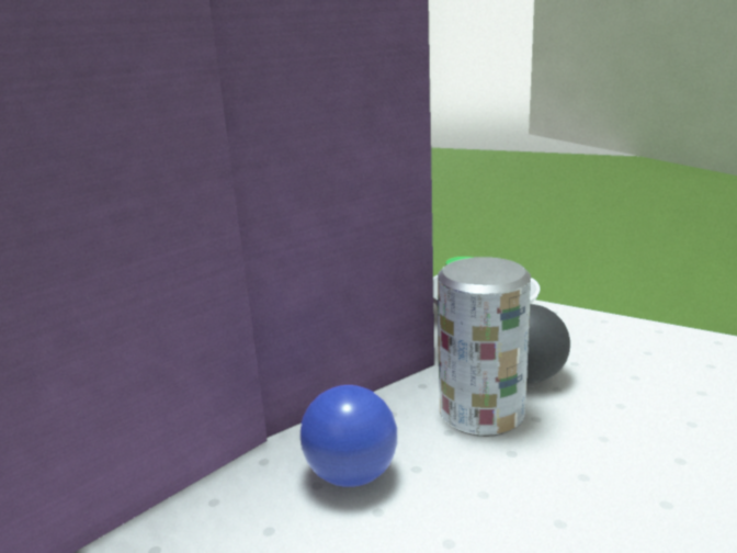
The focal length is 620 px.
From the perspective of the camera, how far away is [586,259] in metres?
2.704

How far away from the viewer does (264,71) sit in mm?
399

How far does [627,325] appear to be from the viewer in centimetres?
63.0

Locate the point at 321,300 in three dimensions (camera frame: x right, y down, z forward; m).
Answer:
(-0.036, 0.018, 0.475)

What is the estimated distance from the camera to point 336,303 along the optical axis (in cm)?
48.4

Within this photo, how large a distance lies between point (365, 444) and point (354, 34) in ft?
0.912

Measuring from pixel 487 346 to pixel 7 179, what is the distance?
0.312 meters

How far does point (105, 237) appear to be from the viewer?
344mm

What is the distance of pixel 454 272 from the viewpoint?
1.480 feet

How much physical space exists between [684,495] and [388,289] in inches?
9.83

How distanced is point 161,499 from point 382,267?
0.237 m

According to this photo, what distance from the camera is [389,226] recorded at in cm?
49.6

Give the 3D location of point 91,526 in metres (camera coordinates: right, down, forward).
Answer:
(-0.172, 0.155, 0.376)

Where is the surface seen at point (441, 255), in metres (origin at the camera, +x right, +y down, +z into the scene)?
(0.333, -0.098, 2.856)

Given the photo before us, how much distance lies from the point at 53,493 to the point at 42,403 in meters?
0.058

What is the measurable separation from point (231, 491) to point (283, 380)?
0.090m

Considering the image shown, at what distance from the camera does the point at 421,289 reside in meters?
0.536

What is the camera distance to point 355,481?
39.9 cm
